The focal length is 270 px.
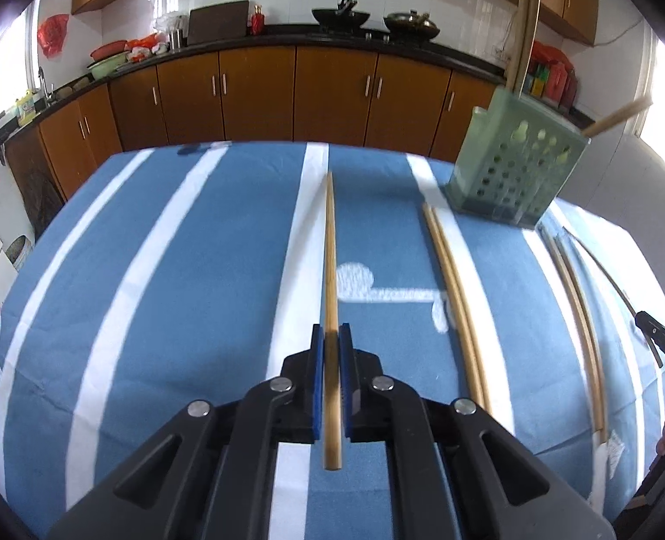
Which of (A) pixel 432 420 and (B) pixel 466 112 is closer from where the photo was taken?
(A) pixel 432 420

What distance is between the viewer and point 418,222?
238 millimetres

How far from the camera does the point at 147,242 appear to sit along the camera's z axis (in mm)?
191

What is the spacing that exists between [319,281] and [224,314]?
0.068 metres

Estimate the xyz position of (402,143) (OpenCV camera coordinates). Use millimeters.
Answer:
(374, -675, 1277)

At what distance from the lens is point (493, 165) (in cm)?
20.7

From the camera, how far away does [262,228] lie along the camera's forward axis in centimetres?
21.2

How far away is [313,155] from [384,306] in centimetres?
21.0

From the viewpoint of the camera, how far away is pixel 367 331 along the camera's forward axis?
163 millimetres

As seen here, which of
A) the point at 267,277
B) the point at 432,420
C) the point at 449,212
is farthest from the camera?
the point at 449,212

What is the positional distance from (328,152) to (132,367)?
0.302 metres

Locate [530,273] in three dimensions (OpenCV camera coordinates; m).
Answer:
(0.198, 0.004, 0.213)

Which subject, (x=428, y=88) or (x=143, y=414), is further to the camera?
(x=428, y=88)

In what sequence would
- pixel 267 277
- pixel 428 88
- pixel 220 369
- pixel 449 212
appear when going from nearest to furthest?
1. pixel 220 369
2. pixel 267 277
3. pixel 449 212
4. pixel 428 88

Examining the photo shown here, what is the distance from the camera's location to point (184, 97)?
39.55 inches

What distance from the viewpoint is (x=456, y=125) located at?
45.52 inches

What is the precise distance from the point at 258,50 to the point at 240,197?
1154 mm

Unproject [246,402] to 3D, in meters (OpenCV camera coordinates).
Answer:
(-0.023, 0.035, 0.062)

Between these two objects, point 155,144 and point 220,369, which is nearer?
point 220,369

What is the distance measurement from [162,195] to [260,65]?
3.695 feet

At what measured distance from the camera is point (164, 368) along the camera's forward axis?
12.9 cm

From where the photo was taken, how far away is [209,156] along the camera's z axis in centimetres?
28.6

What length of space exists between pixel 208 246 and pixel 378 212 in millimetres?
152
